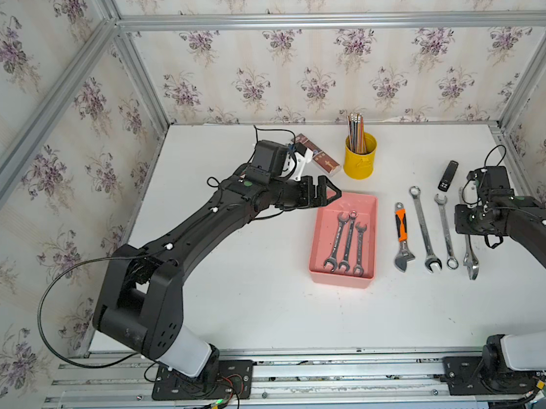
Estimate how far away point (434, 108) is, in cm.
124.0
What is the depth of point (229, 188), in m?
0.620
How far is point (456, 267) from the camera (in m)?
0.902
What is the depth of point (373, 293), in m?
0.869
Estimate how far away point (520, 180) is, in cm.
111.5
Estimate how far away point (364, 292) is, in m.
0.869
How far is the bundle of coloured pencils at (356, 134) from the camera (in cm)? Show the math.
Edges: (356, 114), (356, 153)
True size ~ 11.7 cm
Apparent size = 153 - 114 = 39 px
Focal length ~ 360 px
Depth = focal length * true size / apparent size = 360 * 11.7 / 39 = 108.0 cm
